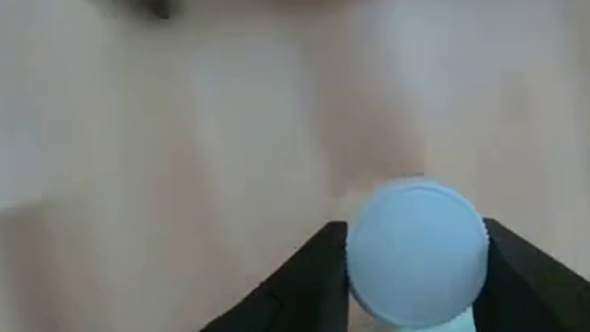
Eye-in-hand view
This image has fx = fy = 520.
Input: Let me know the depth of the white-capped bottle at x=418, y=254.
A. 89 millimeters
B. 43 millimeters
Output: A
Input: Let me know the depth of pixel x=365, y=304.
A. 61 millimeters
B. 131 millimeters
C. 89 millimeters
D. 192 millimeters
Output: C
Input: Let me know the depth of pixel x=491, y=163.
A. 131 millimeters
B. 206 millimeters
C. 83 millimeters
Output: B
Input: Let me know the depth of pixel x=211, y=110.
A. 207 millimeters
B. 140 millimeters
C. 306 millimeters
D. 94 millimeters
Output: A
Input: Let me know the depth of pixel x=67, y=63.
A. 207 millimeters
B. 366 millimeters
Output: A
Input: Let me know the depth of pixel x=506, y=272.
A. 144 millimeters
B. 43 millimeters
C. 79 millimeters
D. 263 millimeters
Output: C
